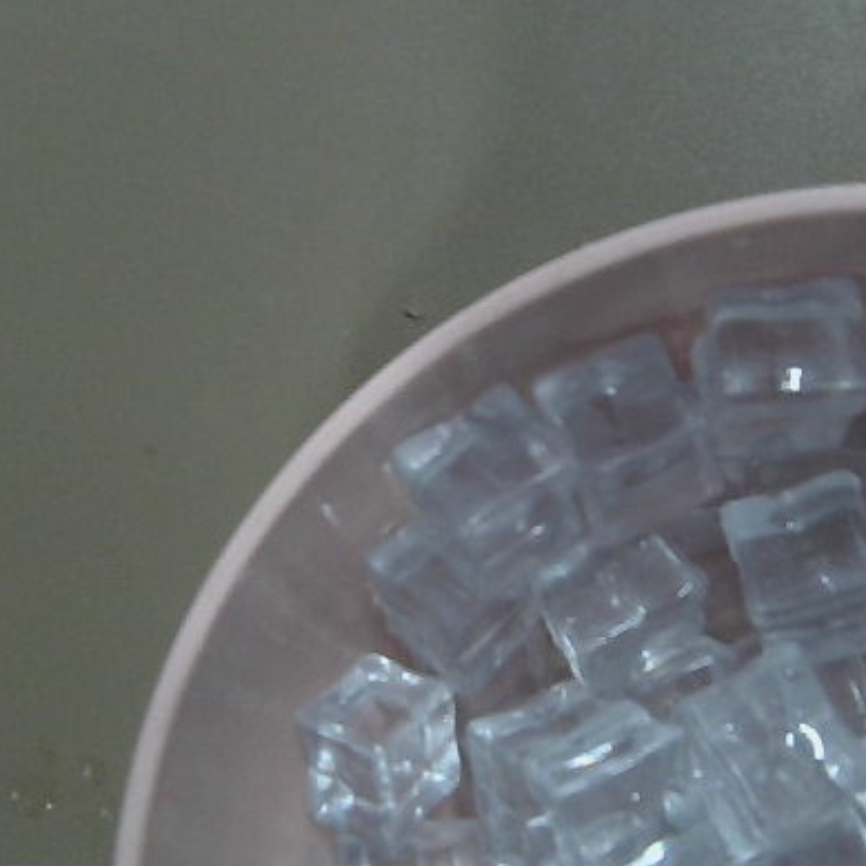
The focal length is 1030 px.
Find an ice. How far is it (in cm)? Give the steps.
Position in the image: (629, 418)
Edge pixels: (595, 351), (668, 516)
Span in the image = sqrt((668 - 595)**2 + (516 - 351)**2) = 180 px
True span ~ 2.9 cm
Distance from the camera = focal length * true span / span in the image = 1030 * 2.9 / 180 = 16.6 cm
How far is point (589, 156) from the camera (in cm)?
23.0
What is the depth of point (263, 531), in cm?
13.9
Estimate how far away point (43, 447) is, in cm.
24.6
